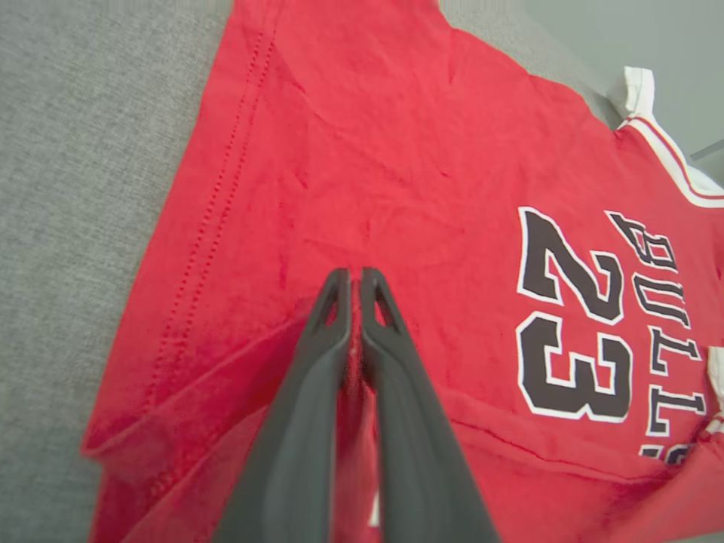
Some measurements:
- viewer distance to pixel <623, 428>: 17.4 cm.
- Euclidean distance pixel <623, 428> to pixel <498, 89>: 17.7 cm.
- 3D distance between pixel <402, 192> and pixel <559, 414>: 11.1 cm.
